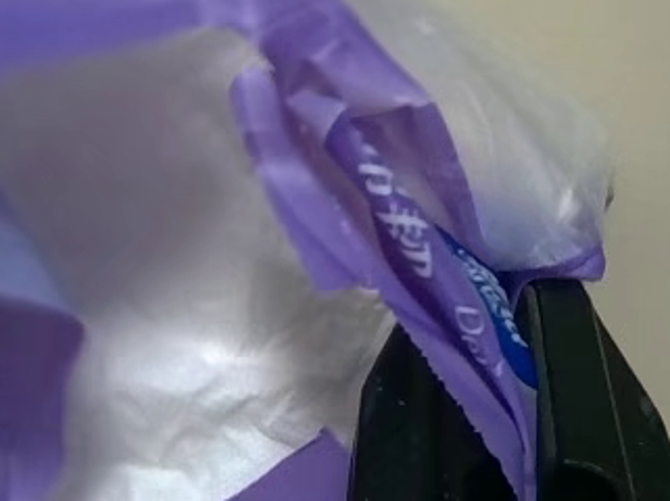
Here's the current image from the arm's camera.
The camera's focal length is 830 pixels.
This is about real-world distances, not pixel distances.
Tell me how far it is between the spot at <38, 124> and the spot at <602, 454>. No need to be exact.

~8 centimeters

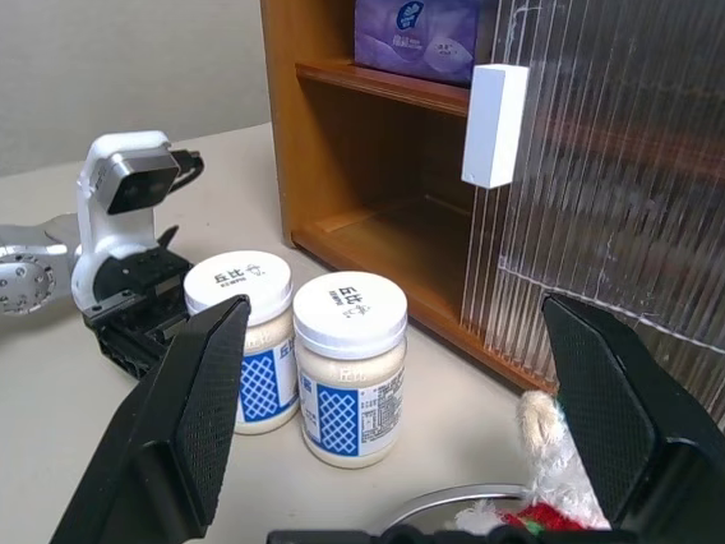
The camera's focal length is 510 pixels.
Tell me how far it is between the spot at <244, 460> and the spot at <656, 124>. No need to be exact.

~25 centimeters

